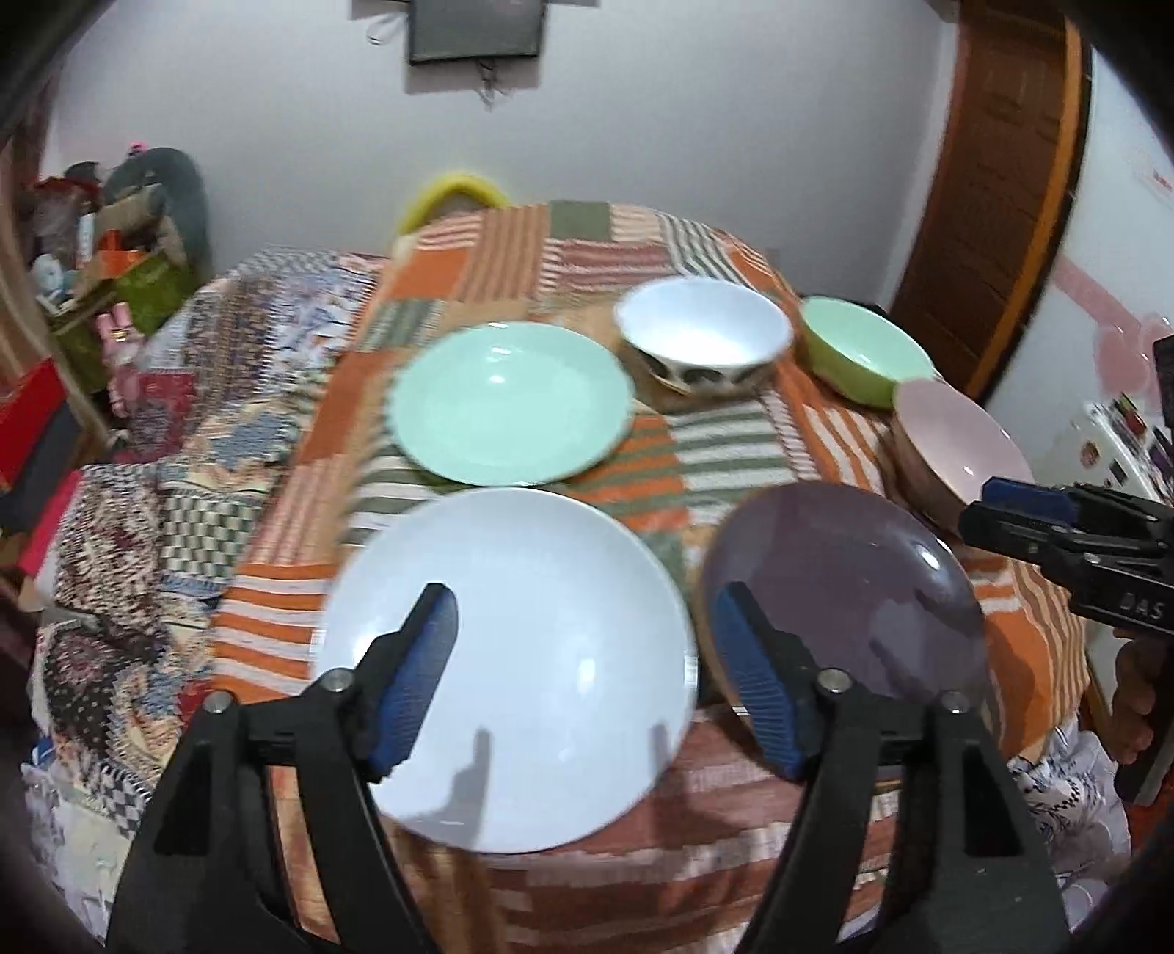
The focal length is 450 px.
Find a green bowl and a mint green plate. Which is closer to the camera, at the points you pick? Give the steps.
Green bowl: pixel (862, 336), depth: about 39.5 cm
Mint green plate: pixel (519, 402), depth: about 34.6 cm
Depths: 34.6 < 39.5
Answer: mint green plate
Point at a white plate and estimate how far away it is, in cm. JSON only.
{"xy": [560, 710], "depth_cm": 19.6}
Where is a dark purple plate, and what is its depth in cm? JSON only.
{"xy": [845, 571], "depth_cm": 23.2}
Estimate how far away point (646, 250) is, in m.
0.662
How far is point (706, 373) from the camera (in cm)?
31.1
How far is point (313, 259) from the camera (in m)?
0.688
